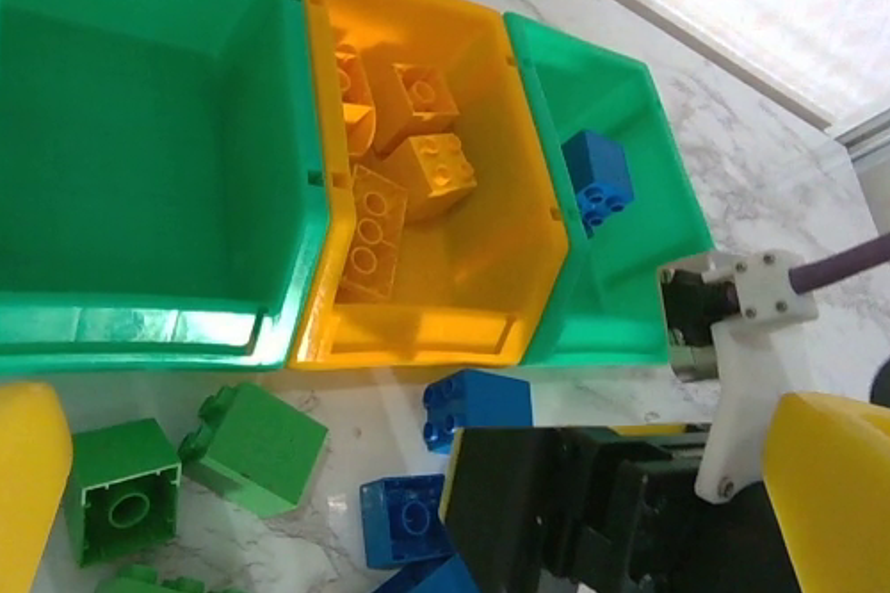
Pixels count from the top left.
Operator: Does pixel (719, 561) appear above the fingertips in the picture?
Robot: no
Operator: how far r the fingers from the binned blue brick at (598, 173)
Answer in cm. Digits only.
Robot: 30.3
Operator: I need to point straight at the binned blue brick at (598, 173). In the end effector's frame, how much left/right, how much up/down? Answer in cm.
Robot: 9.7 right / 9.6 down
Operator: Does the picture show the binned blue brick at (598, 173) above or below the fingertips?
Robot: above
